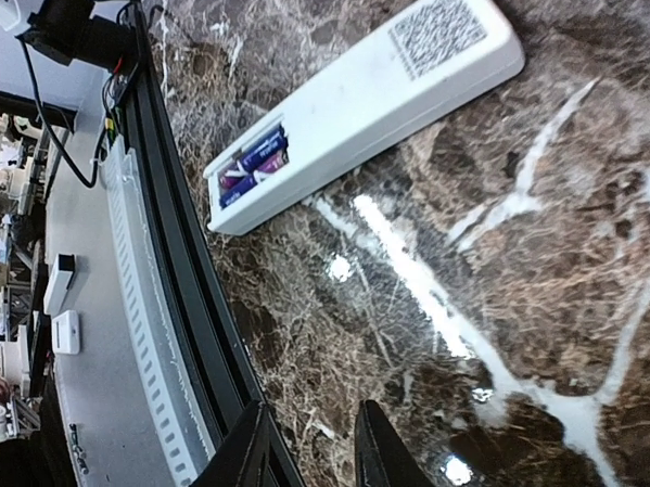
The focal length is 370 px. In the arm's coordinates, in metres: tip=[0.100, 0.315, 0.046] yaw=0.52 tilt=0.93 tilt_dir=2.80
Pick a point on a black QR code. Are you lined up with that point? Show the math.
Black QR code: at (442, 28)
Going straight down, the gripper lands at: (383, 391)
Offset right in the picture ≈ 0.041 m
Offset up in the picture ≈ 0.112 m
Picture right, in the arm's axes = (cos(yaw), sin(yaw)) = (cos(0.52), sin(0.52)) = (0.868, 0.497)
Picture up, in the arm's axes = (-sin(yaw), cos(yaw)) = (-0.497, 0.868)
Move = offset right × picture right + offset up × picture up = 0.041 × (0.868, 0.497) + 0.112 × (-0.497, 0.868) = (-0.020, 0.118) m
New position = tip + move = (0.100, 0.315) + (-0.020, 0.118) = (0.080, 0.433) m
Distance to move = √((-0.020)² + 0.118²) = 0.120 m
Lined up (within 0.02 m)? 0.120 ≥ 0.02, so no
